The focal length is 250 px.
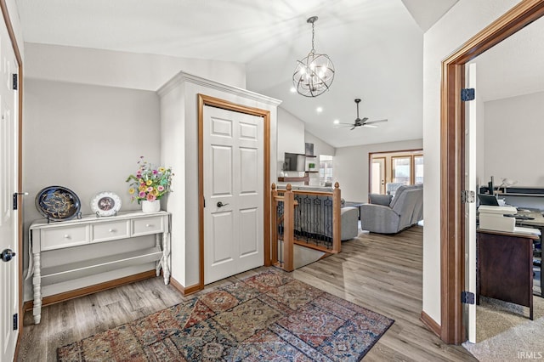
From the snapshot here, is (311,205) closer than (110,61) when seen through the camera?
No

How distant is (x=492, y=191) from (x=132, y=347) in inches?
197

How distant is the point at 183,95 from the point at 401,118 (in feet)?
21.3

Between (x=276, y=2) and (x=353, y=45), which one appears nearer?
(x=276, y=2)

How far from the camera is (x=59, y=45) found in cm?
252

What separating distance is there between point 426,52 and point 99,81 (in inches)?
130

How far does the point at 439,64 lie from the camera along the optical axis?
1897mm

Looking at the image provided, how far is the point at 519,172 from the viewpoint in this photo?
4.62 metres

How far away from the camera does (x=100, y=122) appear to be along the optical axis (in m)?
2.75

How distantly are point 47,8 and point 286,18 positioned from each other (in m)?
2.33

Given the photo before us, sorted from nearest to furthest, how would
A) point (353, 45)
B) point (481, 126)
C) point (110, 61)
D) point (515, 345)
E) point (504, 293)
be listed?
point (515, 345)
point (504, 293)
point (110, 61)
point (353, 45)
point (481, 126)

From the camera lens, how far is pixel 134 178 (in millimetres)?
2857

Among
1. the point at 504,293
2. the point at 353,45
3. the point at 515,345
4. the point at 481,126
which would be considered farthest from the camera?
the point at 481,126

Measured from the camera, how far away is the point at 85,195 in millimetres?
2652

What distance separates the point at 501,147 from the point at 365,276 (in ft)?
13.7

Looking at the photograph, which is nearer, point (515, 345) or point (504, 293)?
point (515, 345)

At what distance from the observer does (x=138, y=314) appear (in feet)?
7.40

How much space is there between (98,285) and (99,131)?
1.71 m

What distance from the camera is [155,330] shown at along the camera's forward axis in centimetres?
201

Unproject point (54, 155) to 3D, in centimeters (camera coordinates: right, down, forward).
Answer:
(-221, -26, 250)

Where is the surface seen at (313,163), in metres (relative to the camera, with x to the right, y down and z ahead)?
(1.51, -0.64, 8.99)

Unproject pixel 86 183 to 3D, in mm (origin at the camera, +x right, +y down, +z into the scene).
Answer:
(-2010, 32, 2660)

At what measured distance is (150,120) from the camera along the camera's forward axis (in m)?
3.08
